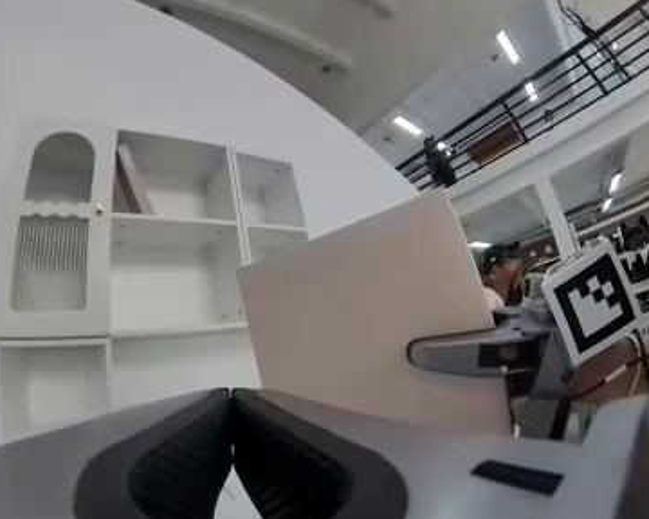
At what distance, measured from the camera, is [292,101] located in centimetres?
167.0

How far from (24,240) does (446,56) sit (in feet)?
20.055

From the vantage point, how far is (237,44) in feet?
12.150

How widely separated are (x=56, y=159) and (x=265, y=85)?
1.417 metres

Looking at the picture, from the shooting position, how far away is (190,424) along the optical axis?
0.234 ft

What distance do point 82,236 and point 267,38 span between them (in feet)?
17.035

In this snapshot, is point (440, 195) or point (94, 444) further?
point (440, 195)

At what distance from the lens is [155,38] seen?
1.079 metres

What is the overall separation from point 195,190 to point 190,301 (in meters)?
0.452

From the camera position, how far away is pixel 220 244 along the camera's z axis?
88.5 cm

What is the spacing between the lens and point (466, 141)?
4426mm

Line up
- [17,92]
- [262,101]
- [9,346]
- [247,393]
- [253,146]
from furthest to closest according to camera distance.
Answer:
1. [262,101]
2. [253,146]
3. [17,92]
4. [9,346]
5. [247,393]

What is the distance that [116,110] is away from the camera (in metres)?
0.800

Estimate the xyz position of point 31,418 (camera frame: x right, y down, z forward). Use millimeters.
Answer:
(-741, 458, 388)

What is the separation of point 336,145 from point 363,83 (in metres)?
4.076

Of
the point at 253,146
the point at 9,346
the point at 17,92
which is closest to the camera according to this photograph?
the point at 9,346

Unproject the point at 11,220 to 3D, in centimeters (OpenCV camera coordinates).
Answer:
(-69.0, -9.2, 34.8)

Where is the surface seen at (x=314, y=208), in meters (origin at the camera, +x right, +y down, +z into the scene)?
(-0.046, -0.266, 1.417)

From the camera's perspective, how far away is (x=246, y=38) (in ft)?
12.259

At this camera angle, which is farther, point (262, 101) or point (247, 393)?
point (262, 101)

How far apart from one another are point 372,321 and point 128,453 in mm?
234

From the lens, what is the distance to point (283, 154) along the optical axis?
140.2 centimetres

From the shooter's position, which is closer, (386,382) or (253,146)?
(386,382)
